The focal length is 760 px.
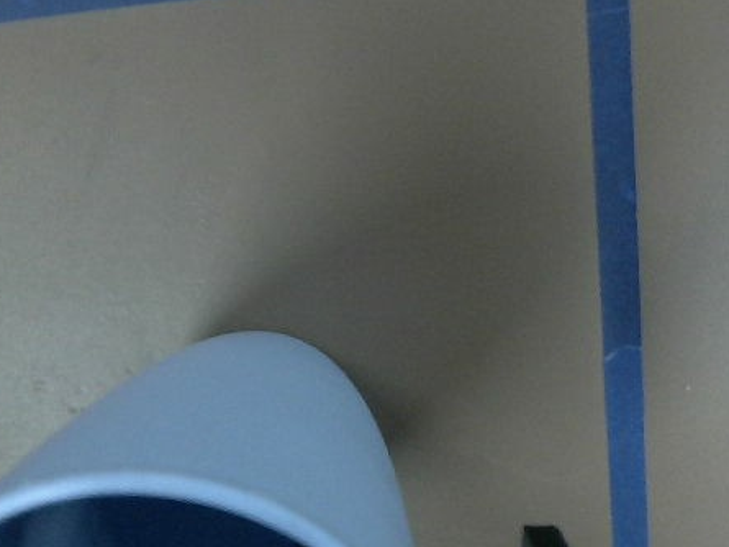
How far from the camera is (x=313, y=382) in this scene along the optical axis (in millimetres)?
158

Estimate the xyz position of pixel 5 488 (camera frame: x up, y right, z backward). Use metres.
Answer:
(-0.027, -0.045, -0.094)

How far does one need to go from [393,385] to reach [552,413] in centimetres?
4.3

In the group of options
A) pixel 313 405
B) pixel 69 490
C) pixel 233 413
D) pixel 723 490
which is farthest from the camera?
pixel 723 490

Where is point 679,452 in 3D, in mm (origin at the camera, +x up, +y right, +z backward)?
(-48, 84, -201)

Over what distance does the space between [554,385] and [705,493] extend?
2.08 inches

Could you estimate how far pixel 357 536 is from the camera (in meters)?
0.098

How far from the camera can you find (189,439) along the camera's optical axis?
103 mm

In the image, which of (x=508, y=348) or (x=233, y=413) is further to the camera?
(x=508, y=348)

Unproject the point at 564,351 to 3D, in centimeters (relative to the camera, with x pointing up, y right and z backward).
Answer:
(-2.0, 5.2, -19.6)

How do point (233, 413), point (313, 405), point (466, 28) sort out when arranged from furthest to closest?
point (466, 28) → point (313, 405) → point (233, 413)

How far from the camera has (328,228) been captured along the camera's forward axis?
0.190m

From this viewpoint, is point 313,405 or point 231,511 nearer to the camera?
point 313,405

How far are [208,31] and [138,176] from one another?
3.8 centimetres

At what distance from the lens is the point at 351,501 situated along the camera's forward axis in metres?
0.107

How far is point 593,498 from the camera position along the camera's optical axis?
0.672 feet

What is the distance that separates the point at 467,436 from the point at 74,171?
0.395 ft

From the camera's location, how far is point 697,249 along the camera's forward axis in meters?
0.190

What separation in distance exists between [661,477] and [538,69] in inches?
4.43

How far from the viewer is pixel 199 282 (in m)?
0.193

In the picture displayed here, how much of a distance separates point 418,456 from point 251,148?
0.300ft

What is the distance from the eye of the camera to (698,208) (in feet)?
0.615

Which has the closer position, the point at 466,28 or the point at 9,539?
the point at 9,539
